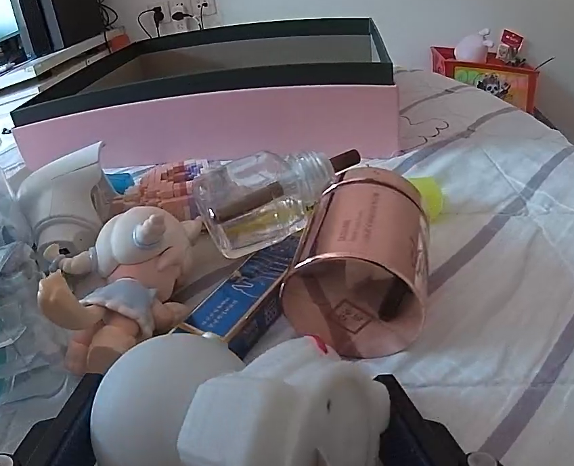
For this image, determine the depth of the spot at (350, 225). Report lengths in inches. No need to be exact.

5 in

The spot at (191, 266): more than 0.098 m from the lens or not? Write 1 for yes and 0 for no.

1

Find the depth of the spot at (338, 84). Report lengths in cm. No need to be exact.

23 cm

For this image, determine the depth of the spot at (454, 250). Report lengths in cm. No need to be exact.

17 cm

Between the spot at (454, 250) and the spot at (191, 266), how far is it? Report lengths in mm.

112 mm

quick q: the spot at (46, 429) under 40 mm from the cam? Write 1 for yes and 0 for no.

0

